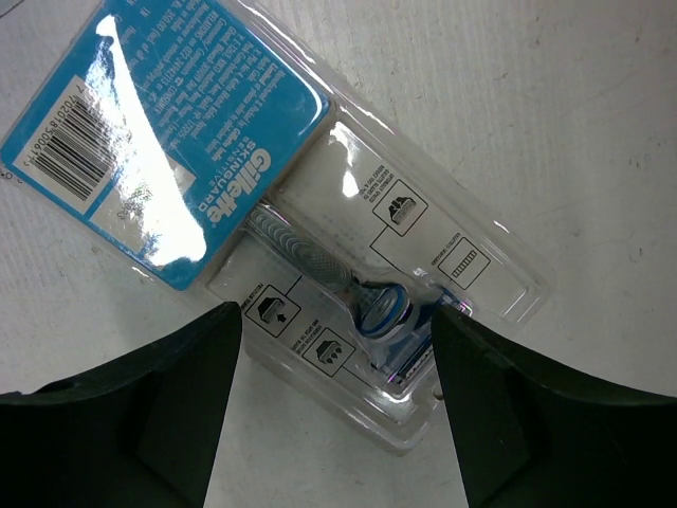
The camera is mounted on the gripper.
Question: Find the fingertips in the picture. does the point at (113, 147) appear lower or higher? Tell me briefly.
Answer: The point at (113, 147) is higher in the picture.

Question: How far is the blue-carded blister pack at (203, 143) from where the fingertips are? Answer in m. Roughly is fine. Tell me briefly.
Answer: It's 0.07 meters.

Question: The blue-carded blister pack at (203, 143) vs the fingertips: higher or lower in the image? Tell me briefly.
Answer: In the image, the blue-carded blister pack at (203, 143) appears higher than the fingertips.

